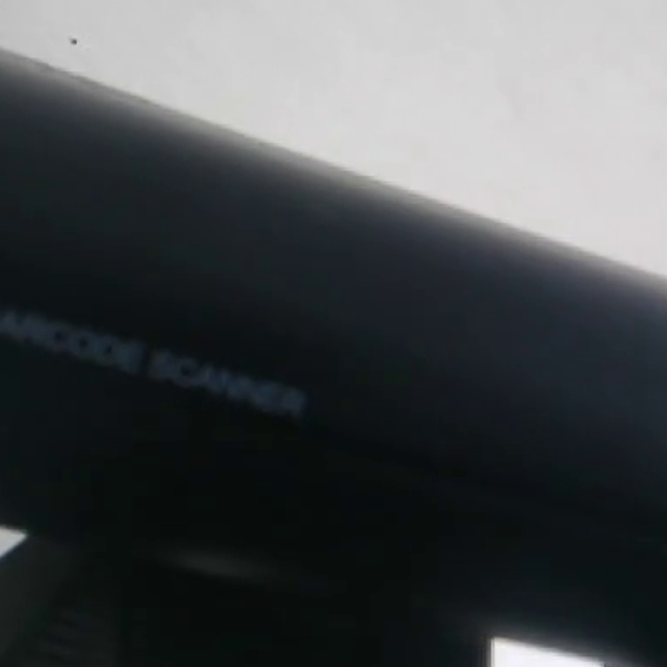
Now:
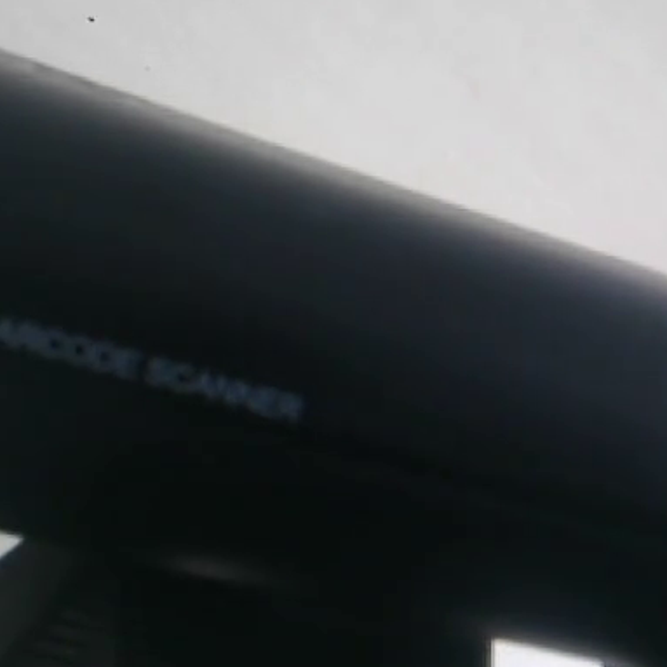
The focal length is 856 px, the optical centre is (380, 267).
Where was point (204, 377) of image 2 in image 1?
moved
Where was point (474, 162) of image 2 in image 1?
[508, 199]
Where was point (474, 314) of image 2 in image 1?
moved
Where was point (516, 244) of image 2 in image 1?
moved
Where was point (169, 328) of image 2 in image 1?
moved
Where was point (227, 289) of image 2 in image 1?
moved
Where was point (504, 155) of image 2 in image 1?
[540, 189]
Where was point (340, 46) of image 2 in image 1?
[358, 73]
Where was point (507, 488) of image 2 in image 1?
moved
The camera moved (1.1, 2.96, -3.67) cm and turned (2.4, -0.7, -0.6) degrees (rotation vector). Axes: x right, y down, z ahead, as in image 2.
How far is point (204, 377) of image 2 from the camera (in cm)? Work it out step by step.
Match in image 1: it moved, so can't triangulate
Estimated depth ≈ 6.0 cm
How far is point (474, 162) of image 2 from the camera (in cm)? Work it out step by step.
Match in image 1: (508, 199)
Lens distortion: small
Without the rotation = (508, 199) rotated by (-2.4, 0.7, 0.6) degrees = (519, 236)
Parallax in y = 236 - 162 = 74 px
Pixels from centre = 236 - 267 = -31 px
Depth = (focal length * move down - pixels from centre * move ahead) / parallax = (856 * 2.96 - (-31) * (-3.67)) / 74 = (2533.76 - 113.77) / 74 = 2419.99 / 74 = 32.7 cm
